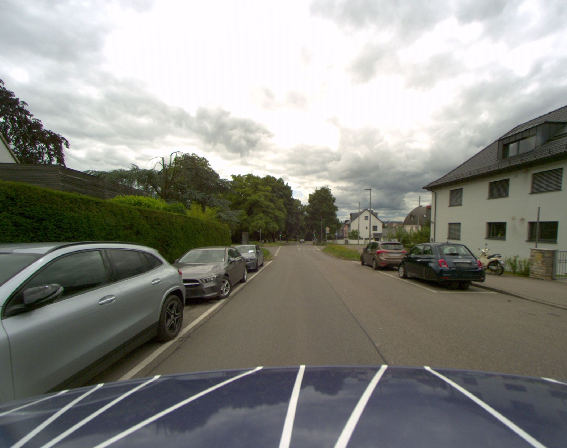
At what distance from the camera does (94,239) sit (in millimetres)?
6874

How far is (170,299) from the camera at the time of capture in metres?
3.98

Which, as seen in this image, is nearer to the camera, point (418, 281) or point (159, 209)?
point (418, 281)

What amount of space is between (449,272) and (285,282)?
5.84 m

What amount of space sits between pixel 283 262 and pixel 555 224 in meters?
16.2

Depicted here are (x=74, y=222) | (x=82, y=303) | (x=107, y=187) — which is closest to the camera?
(x=82, y=303)

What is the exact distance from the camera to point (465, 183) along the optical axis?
17645 millimetres

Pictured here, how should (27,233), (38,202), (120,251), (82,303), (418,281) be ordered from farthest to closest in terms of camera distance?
(418,281), (120,251), (38,202), (27,233), (82,303)

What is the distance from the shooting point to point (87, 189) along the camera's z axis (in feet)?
41.8

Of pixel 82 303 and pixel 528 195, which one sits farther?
pixel 528 195

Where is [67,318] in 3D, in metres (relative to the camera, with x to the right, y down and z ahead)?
(-2.01, 0.90, 2.39)

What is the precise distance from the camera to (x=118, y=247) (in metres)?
7.73

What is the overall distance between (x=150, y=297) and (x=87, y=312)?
101 cm

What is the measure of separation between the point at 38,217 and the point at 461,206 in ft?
76.4

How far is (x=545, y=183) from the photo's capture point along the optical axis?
488 inches

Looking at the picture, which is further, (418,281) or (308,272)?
(308,272)

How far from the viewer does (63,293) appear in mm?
3018

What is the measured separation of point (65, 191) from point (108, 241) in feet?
20.0

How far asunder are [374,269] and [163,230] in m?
10.2

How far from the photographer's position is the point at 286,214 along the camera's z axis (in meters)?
60.7

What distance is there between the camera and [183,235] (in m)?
11.7

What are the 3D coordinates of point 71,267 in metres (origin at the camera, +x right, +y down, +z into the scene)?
(-2.15, 0.46, 2.65)

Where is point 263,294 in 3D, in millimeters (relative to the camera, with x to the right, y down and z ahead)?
(-585, 2268, 7632)
